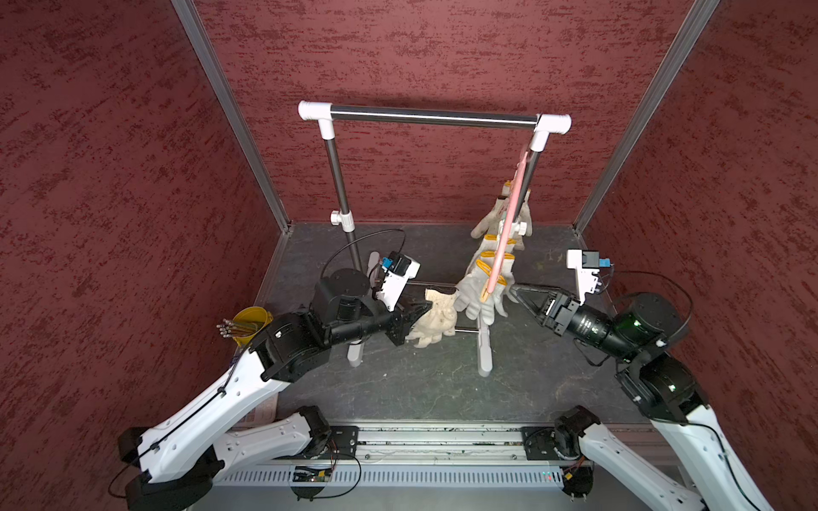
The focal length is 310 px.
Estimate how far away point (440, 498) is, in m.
0.694
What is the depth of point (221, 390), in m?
0.399
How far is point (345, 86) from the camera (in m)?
0.852
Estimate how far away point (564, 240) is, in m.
1.193
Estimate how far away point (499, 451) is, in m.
0.749
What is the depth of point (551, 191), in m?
1.137
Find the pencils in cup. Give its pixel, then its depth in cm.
(228, 328), 75.4 cm
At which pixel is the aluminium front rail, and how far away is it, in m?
(424, 443), 0.766 m
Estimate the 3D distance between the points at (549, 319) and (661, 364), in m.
0.162
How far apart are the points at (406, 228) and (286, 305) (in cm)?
51.8
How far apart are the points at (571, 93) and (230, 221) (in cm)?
105.7
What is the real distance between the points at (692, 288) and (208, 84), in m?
1.344
